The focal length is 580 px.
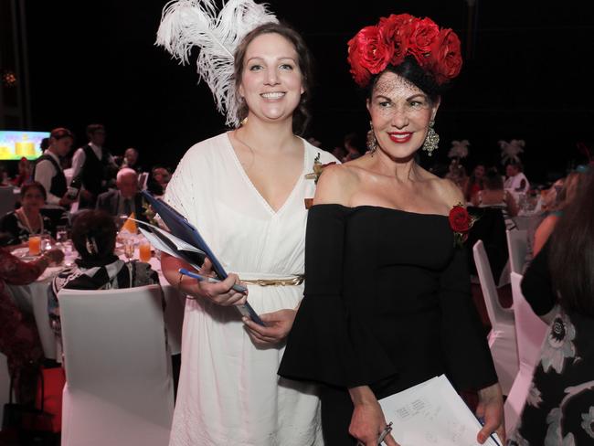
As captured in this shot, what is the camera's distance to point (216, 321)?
167 cm

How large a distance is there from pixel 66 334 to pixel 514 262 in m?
2.96

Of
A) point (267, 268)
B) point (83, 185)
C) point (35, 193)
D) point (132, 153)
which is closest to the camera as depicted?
point (267, 268)

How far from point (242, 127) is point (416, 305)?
764 millimetres

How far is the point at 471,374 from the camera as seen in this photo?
148 centimetres

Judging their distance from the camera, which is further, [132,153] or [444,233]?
[132,153]

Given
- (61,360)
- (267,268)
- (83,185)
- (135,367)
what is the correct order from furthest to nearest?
(83,185), (61,360), (135,367), (267,268)

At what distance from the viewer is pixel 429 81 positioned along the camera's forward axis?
55.3 inches

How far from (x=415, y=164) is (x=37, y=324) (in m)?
2.86

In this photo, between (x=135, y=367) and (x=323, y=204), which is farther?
(x=135, y=367)

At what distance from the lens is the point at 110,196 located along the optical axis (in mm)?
5094

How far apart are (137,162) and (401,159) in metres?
12.1

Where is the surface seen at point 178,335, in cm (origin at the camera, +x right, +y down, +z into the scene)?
(-69, 65, 336)

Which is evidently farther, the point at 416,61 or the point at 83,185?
the point at 83,185

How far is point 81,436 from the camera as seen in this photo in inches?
93.0

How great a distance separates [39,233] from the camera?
4473mm

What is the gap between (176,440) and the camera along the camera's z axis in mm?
1737

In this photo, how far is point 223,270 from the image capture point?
1.40 m

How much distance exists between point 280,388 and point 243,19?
1.17m

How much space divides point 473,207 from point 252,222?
4.12 m

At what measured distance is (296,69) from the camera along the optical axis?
1.68 metres

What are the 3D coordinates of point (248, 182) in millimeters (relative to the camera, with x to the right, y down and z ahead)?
(-138, -115, 1645)

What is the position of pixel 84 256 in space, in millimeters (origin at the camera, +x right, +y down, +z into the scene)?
(-1022, 160, 2793)
